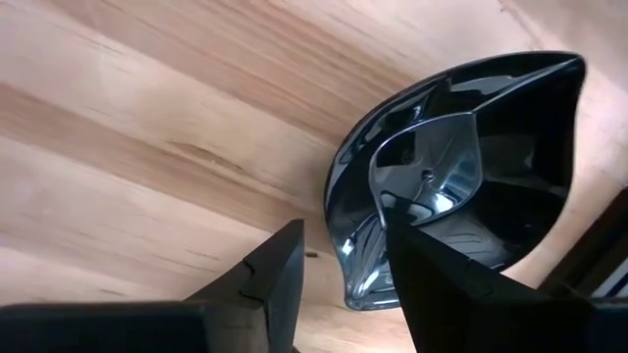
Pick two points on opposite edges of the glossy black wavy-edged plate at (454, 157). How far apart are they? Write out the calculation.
True size ≈ 8.7 cm
Edge pixels: (326, 221), (572, 135)
Size in the image = sqrt((572 - 326)^2 + (221 - 135)^2) = 261 px
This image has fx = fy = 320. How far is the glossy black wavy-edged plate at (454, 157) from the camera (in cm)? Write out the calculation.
Depth = focal length * true size / size in the image = 320 * 8.7 / 261 = 10.7 cm
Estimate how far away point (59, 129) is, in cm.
10.3
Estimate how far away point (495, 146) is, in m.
0.11
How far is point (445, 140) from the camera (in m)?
0.10
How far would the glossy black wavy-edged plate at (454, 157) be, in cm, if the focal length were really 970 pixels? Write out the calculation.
Depth = focal length * true size / size in the image = 970 * 8.7 / 261 = 32.3 cm
